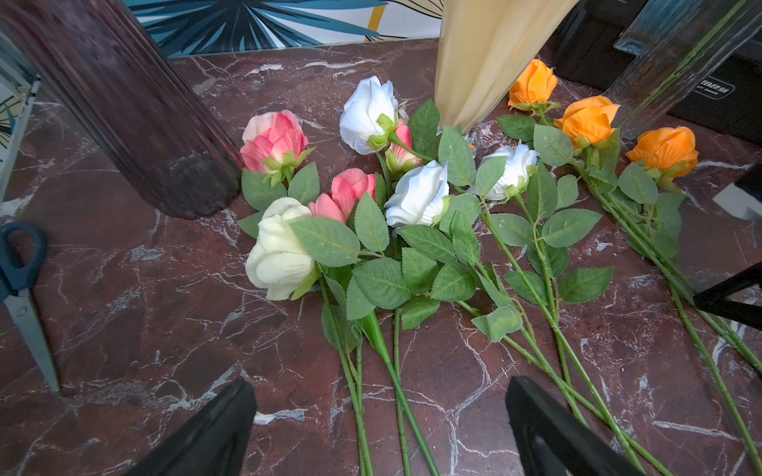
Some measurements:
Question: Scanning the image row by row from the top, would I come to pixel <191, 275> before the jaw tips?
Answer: yes

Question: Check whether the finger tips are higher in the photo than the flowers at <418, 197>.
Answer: no

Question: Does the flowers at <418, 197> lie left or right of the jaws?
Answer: right

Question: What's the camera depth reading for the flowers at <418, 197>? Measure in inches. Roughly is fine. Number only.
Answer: 10

